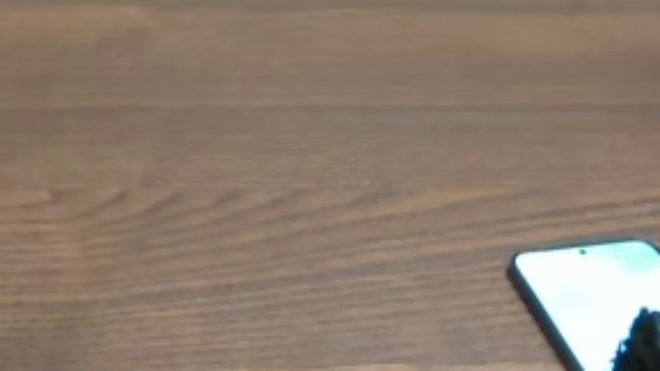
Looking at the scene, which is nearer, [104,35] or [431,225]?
[431,225]

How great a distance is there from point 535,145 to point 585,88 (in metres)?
0.096

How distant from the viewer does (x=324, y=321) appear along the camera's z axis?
336 mm

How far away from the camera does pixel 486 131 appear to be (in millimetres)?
474

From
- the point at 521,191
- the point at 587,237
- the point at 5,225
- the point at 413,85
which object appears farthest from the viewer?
the point at 413,85

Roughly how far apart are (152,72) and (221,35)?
0.245 feet

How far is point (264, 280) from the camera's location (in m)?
0.352

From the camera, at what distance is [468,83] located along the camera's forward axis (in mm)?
524

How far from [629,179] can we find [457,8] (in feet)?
0.822

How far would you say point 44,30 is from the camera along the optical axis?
21.61 inches

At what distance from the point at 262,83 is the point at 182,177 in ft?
0.388

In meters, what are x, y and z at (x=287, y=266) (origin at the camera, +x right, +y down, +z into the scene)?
(-0.021, 0.038, 0.361)

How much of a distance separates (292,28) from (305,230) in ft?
0.804

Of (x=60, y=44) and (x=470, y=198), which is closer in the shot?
(x=470, y=198)

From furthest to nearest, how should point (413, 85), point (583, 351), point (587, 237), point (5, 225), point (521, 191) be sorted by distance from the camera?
point (413, 85), point (521, 191), point (587, 237), point (5, 225), point (583, 351)

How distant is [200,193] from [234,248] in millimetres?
49

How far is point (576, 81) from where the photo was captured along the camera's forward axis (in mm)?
538

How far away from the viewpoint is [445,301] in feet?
1.154

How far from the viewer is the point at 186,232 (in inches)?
14.75

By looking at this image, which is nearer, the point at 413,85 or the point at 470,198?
the point at 470,198

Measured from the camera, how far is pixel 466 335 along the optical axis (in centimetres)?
33.6

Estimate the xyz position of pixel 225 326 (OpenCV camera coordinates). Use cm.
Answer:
(-4.6, 6.0, 32.8)

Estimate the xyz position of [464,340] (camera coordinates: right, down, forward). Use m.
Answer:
(0.057, 0.066, 0.335)
